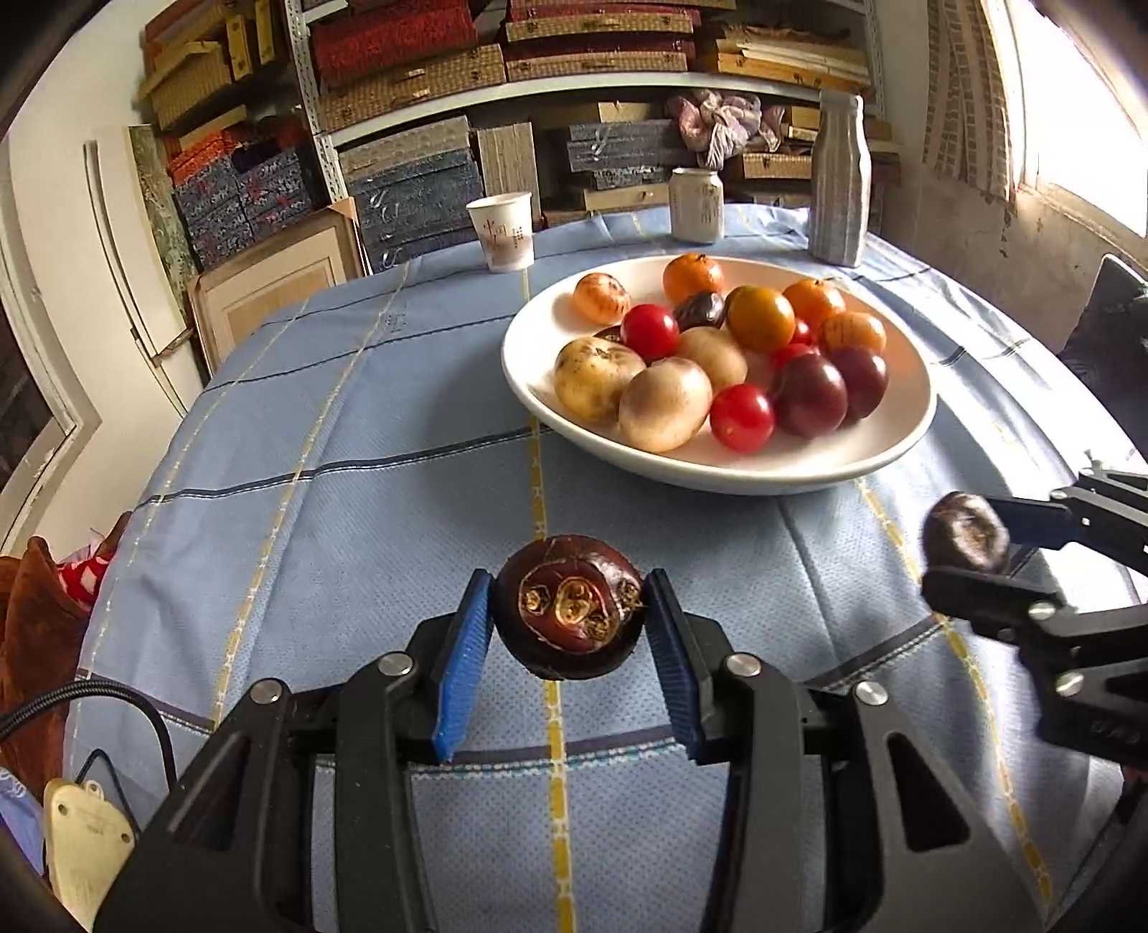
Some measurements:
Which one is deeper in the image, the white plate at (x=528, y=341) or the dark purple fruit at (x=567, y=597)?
the white plate
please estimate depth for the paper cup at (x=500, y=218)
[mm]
about 406 millimeters
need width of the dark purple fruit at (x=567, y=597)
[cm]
about 3.8 centimeters
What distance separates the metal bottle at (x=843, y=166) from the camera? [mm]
about 316 millimeters
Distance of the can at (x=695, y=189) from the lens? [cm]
about 40.6 centimeters
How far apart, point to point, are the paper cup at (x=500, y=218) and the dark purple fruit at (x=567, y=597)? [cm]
about 42.8 centimeters
